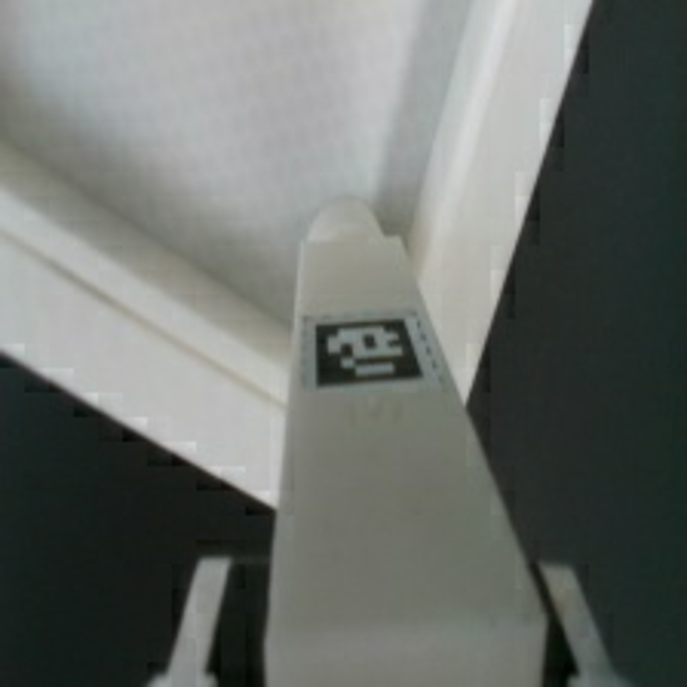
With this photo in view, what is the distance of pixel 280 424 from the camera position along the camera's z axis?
165 mm

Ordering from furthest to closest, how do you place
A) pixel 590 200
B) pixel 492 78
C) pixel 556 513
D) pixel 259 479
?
pixel 556 513 → pixel 590 200 → pixel 259 479 → pixel 492 78

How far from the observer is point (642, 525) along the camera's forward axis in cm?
22.0

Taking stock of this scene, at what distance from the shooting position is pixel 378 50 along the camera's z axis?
16.9 centimetres

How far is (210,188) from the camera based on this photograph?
0.568 feet

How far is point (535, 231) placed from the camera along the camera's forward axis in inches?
7.41

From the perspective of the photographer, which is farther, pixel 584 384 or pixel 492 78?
pixel 584 384

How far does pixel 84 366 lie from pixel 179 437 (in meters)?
0.03

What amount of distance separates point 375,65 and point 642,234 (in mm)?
114

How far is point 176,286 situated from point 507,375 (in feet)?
0.42

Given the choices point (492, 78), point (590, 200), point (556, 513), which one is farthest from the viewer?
point (556, 513)

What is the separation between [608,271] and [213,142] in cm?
15.5

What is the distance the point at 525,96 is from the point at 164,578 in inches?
6.80

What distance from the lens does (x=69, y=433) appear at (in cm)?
18.7

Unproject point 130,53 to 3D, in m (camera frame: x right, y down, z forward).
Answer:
(-0.073, -0.053, 0.163)

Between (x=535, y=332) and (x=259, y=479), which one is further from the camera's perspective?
(x=535, y=332)

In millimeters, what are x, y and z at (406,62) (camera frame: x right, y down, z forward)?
(20, -54, 170)

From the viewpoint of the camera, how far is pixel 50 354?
15.4 centimetres

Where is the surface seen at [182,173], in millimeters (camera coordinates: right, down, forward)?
(-59, -33, 171)

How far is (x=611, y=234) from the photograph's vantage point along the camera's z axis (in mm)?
192

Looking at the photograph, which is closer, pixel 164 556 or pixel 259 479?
pixel 259 479

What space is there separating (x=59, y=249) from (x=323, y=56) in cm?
9.1

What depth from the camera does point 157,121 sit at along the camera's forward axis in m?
0.17
